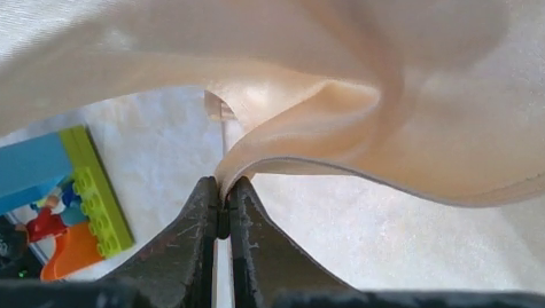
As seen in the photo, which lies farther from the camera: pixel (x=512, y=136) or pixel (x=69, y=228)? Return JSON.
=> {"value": "pixel (x=69, y=228)"}
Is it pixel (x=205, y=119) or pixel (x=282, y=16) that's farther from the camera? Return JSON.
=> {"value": "pixel (x=205, y=119)"}
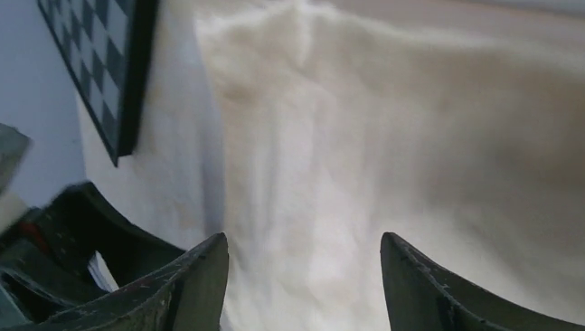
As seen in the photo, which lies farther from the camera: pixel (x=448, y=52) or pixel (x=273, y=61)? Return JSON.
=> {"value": "pixel (x=273, y=61)"}
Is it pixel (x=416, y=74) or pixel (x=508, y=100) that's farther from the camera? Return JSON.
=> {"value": "pixel (x=416, y=74)"}
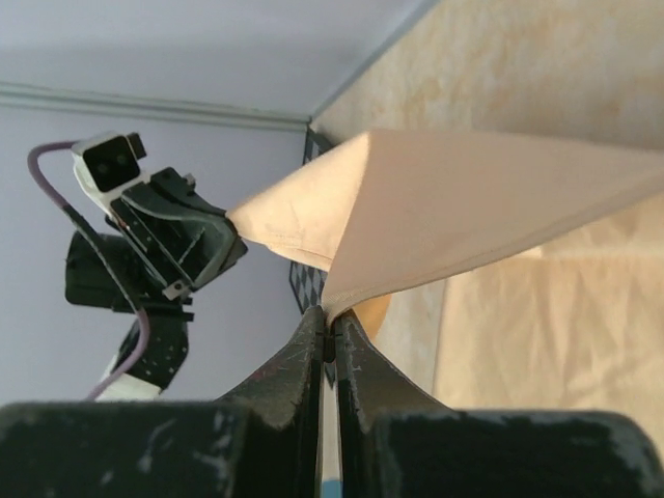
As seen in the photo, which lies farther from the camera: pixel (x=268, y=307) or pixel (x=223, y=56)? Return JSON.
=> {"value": "pixel (x=268, y=307)"}
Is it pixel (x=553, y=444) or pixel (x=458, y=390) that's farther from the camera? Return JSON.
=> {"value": "pixel (x=458, y=390)"}
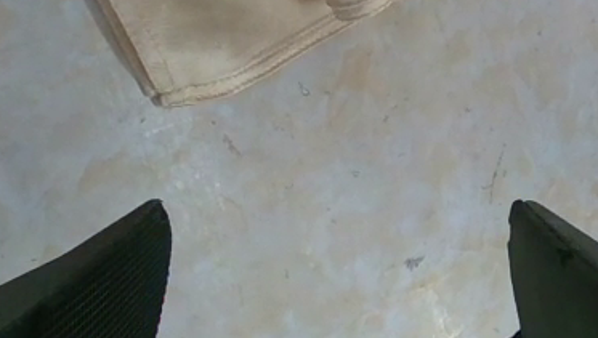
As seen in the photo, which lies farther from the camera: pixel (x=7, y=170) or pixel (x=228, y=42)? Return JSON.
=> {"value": "pixel (x=228, y=42)"}
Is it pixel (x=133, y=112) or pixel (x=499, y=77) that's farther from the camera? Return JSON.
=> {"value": "pixel (x=499, y=77)"}
